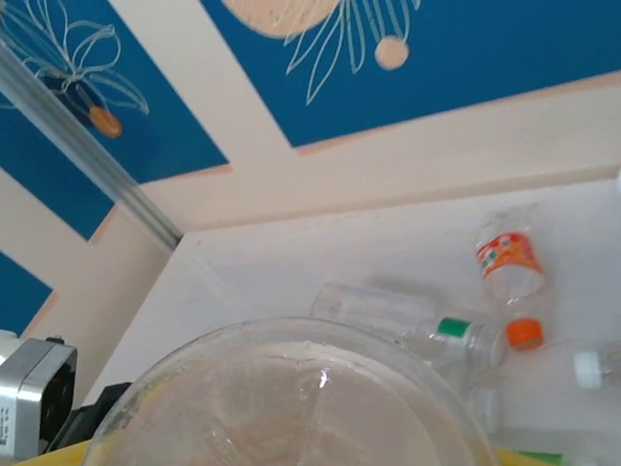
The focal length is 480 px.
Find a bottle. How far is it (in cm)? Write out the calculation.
Pixel: (511, 271)
Edges: (485, 287), (544, 274)
Size in pixels = sqrt((544 - 485)**2 + (287 - 274)**2) = 60 px
Physical size ~ 5.6 cm
Depth = focal length * physical size / size in pixels = 480 * 5.6 / 60 = 44.8 cm
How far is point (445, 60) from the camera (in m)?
0.495
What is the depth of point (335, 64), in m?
0.546
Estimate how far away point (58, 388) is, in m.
0.214
